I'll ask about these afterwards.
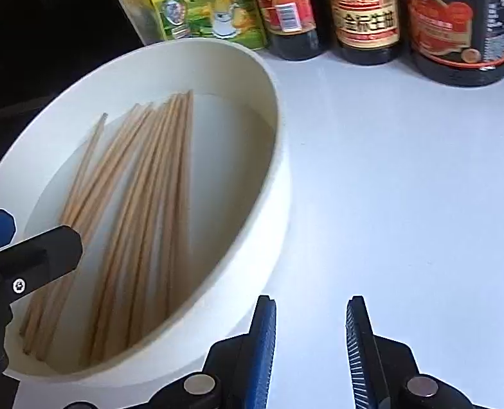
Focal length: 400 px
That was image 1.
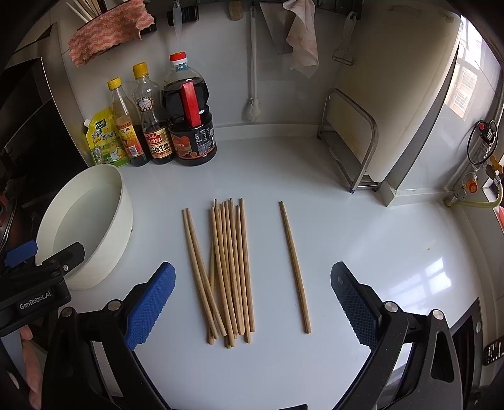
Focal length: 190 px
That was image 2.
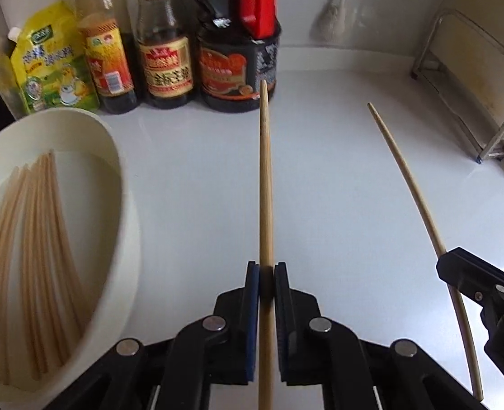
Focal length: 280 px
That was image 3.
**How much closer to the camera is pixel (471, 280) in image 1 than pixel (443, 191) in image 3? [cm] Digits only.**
7

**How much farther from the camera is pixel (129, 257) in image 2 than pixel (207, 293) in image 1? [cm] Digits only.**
12

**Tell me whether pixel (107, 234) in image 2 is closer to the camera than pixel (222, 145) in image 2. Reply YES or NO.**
YES

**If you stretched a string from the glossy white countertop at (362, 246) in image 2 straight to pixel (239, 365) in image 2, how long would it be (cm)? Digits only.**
28

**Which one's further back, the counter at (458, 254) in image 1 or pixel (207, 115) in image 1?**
pixel (207, 115) in image 1

